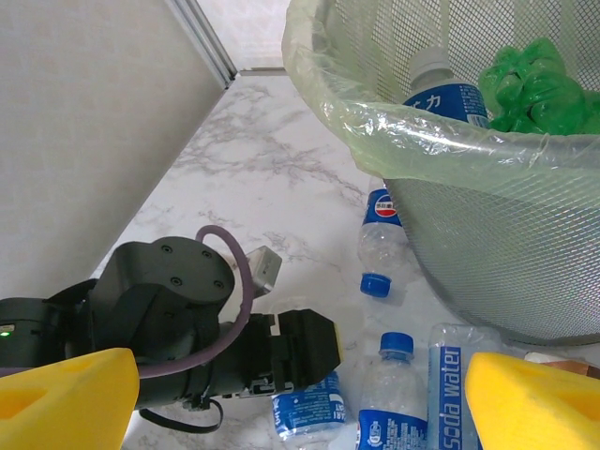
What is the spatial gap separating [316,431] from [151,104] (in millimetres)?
661

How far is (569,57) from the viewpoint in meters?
0.31

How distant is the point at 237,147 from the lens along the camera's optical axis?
25.64 inches

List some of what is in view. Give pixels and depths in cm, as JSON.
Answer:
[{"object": "table", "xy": [253, 141], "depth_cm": 64.3}, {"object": "Pepsi bottle", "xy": [380, 244], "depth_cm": 39.6}, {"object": "bin", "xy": [403, 127], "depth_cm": 13.7}]

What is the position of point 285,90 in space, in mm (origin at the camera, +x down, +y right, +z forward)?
(-258, -27, 690)

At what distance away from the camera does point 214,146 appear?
0.68 m

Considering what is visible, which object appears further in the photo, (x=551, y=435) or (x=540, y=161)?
(x=540, y=161)

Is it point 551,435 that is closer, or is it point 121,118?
point 551,435

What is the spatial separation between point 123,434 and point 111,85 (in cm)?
70.1

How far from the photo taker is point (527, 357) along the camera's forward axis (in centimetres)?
28.0

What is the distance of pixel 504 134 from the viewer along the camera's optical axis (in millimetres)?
119

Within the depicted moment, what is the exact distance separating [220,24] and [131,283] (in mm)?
709

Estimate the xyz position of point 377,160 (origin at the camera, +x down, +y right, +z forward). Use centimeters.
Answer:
(-3.1, 3.5, 16.8)

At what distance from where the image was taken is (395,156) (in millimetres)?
152

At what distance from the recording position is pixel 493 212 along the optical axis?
0.17m

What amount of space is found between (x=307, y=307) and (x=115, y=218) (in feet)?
1.52

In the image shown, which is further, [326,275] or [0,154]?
[0,154]

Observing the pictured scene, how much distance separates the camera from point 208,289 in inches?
8.35
